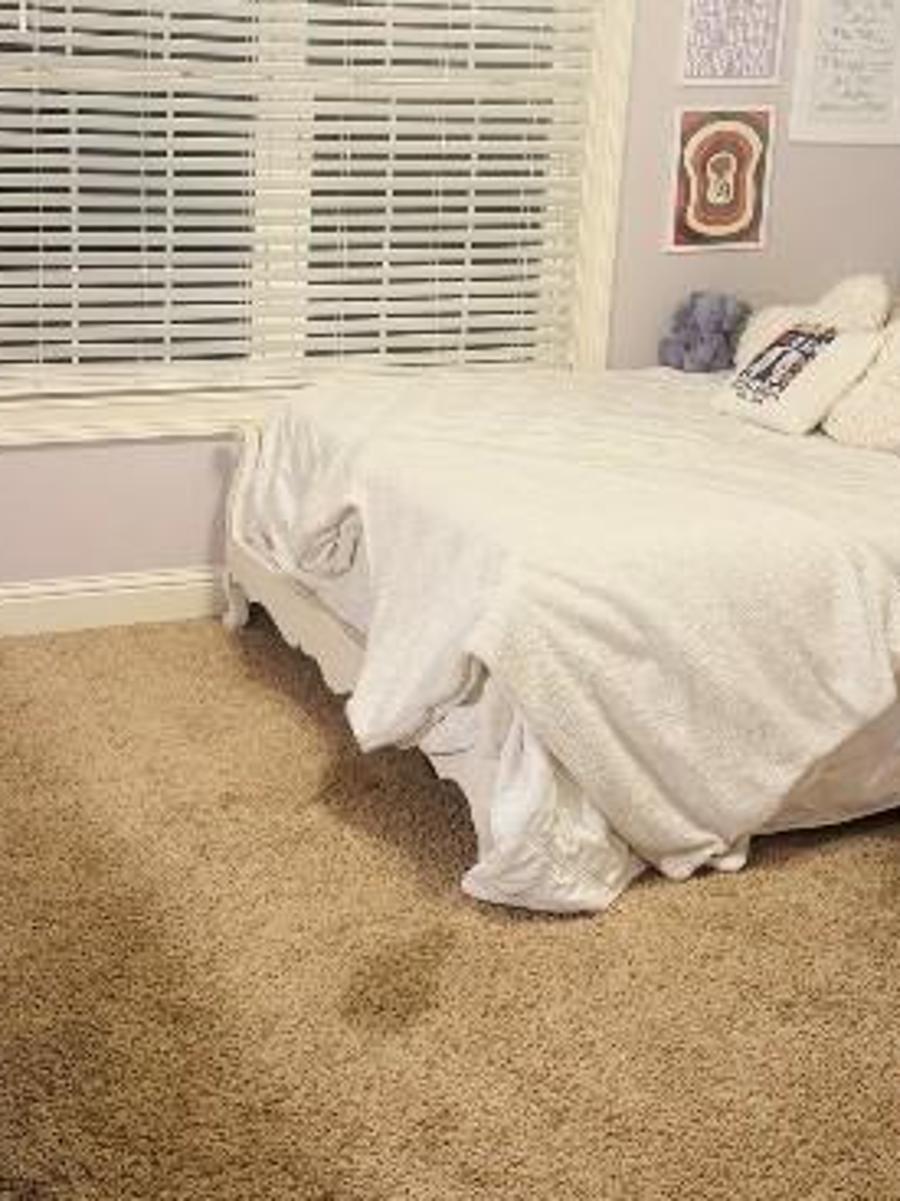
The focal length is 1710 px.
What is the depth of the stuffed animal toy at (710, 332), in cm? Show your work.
Endpoints: (717, 291), (688, 374)
True size ≈ 21.8 cm
Apparent size = √((717 - 688)² + (374 - 291)²) = 88 px
Distance = focal length × true size / apparent size = 1710 × 21.8 / 88 = 423.6 cm
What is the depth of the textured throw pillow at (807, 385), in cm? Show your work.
Endpoints: (864, 328), (778, 430)
True size ≈ 28.9 cm
Apparent size = √((864 - 778)² + (430 - 328)²) = 133 px
Distance = focal length × true size / apparent size = 1710 × 28.9 / 133 = 371.6 cm
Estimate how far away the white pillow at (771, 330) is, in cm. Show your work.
Endpoints: (733, 365), (813, 307)
True size ≈ 23.6 cm
Apparent size = √((813 - 733)² + (365 - 307)²) = 99 px
Distance = focal length × true size / apparent size = 1710 × 23.6 / 99 = 407.6 cm
